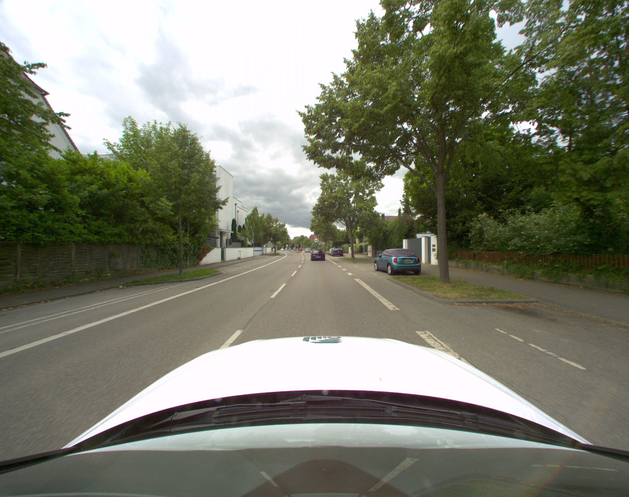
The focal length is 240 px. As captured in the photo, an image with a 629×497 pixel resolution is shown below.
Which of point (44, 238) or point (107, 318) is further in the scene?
point (44, 238)

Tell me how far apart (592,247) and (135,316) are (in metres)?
13.3

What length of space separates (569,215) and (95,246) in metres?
20.4

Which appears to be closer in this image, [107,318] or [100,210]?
[107,318]

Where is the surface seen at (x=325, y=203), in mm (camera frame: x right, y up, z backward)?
(743, 4915, -26682)

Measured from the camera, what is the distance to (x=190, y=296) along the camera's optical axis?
26.0 feet

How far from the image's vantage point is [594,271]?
7321mm

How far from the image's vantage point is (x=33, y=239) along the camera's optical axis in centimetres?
843

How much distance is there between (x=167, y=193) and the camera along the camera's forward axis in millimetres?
12288

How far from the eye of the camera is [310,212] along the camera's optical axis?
29.5m

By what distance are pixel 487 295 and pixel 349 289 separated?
165 inches

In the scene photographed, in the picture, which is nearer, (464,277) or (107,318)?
(107,318)

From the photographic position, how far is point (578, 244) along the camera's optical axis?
306 inches

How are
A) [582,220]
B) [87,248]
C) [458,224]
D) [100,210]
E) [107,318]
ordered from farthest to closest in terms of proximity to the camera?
[458,224], [100,210], [87,248], [582,220], [107,318]

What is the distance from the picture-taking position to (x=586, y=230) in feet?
24.5

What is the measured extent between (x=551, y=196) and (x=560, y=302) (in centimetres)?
287

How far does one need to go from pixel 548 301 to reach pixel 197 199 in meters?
16.1

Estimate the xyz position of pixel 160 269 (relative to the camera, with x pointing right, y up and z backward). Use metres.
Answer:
(-10.49, -1.46, -15.61)

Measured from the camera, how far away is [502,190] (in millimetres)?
14462

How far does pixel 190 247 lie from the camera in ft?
59.9

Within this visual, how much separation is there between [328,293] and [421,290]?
120 inches

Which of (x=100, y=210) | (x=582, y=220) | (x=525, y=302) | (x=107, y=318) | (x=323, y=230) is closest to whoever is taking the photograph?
(x=107, y=318)

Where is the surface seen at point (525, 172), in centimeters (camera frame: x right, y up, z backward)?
(698, 249, -794)
